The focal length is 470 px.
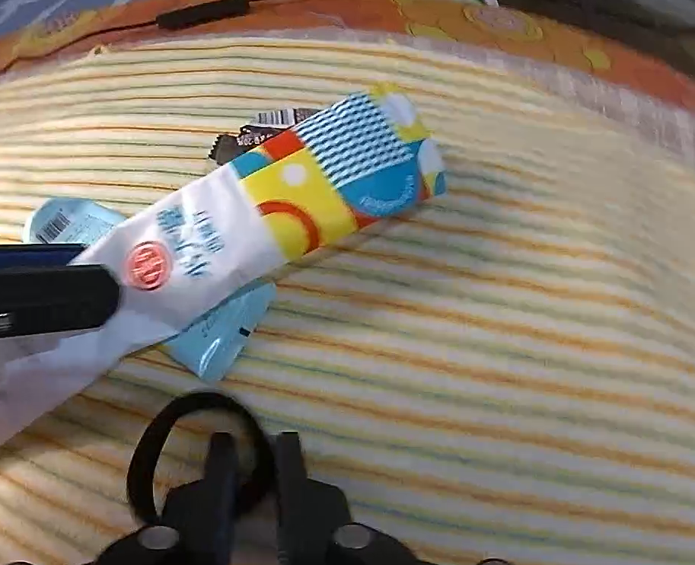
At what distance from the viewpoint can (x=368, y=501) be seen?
0.374 ft

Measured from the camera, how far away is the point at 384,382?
13.2 cm

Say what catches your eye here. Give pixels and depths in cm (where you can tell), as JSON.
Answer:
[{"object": "black ring", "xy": [150, 453]}, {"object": "blue packet", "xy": [218, 339], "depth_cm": 13.7}]

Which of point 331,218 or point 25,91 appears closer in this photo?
point 331,218

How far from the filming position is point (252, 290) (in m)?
0.146

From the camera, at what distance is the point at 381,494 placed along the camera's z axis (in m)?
0.115

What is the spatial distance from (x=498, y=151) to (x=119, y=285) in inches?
6.07

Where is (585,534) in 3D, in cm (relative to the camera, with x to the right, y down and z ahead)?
(7.2, 6.8, 10.8)

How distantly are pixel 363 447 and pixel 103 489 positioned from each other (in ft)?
0.249

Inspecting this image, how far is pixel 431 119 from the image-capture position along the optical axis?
195 millimetres

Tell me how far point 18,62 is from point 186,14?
0.158m

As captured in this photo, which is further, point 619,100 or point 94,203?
point 619,100

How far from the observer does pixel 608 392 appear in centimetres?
13.1

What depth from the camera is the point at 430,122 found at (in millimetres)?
194

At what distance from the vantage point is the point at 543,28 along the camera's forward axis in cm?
30.7

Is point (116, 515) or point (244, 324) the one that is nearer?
point (116, 515)

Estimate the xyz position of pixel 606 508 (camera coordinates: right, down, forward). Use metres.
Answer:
(0.080, 0.062, 0.112)

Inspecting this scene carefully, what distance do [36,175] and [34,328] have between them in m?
0.127
